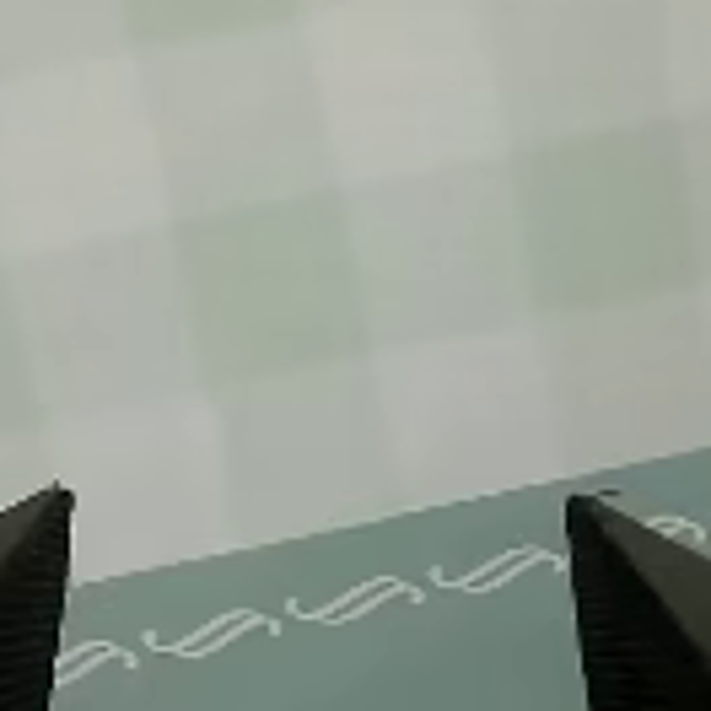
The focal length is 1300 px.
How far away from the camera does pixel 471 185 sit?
290mm

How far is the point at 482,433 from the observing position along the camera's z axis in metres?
0.299

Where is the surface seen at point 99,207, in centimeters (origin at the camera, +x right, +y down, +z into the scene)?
(-5.6, -3.3, 28.5)

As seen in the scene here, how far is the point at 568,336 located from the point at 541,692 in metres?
0.086

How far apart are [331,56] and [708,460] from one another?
5.02 inches

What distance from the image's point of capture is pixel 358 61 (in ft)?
0.931

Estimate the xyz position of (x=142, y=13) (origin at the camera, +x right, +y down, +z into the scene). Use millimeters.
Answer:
(-46, -74, 279)

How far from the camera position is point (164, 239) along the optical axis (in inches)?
11.29

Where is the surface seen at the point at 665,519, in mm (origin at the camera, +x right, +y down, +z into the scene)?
(73, 39, 305)

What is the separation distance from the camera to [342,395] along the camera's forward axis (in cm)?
29.5

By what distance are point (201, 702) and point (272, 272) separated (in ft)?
0.335

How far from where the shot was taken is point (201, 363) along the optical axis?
29.1 centimetres

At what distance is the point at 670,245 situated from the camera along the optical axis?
0.967 feet

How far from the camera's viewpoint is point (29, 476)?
29.2cm

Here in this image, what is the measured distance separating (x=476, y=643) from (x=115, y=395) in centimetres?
10.2

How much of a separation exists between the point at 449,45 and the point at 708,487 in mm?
119

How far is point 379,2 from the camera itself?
0.282m

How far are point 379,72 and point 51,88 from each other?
0.072 m
